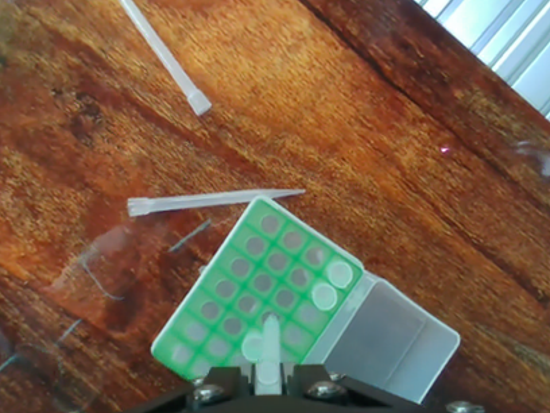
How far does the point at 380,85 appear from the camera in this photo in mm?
499

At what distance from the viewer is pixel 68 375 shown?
18.91 inches

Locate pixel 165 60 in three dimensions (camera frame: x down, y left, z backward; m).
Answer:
(-0.118, 0.089, -0.494)

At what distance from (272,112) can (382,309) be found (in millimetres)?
188

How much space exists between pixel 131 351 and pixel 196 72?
22.9 centimetres

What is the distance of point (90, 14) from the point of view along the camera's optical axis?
49.4cm

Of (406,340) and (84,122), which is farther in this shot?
(84,122)

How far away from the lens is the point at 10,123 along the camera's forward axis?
1.601ft

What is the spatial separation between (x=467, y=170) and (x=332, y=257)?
7.90 inches

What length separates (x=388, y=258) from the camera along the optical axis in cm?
49.2

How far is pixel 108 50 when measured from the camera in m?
0.493

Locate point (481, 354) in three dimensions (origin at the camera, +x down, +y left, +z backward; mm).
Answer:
(119, -167, -491)

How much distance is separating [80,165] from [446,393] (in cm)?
34.6

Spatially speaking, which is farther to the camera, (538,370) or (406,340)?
(538,370)

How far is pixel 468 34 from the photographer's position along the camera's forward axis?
50.5 centimetres

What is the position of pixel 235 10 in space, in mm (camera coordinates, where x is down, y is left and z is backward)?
(-160, 32, -498)

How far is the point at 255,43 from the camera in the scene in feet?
1.630

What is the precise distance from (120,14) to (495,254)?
0.361 m

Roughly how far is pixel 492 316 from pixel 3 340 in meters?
0.389

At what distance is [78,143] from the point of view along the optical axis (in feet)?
1.604

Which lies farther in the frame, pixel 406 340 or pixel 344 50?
pixel 344 50
